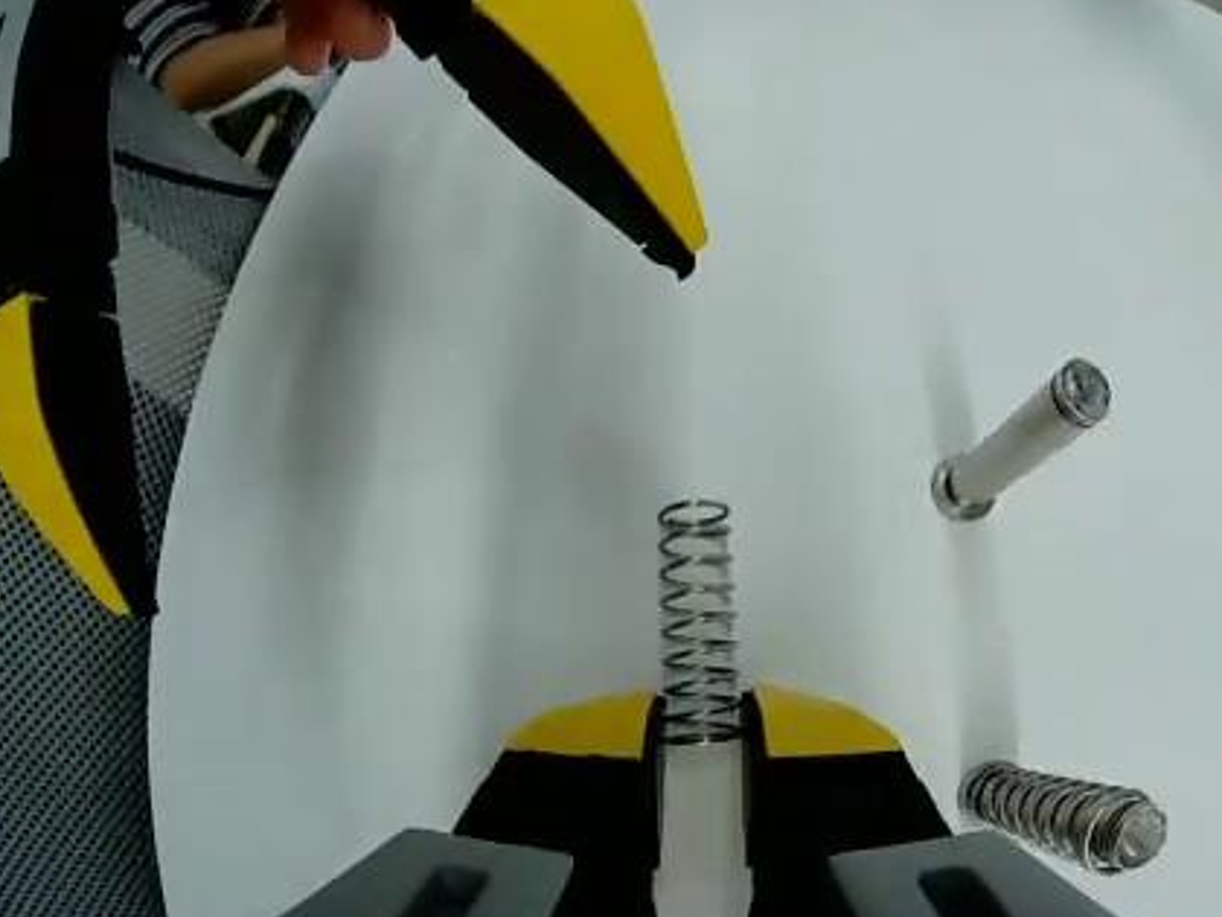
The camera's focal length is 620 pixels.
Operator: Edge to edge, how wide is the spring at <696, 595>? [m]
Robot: 0.016 m
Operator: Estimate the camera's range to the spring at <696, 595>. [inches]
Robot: 5.1 in
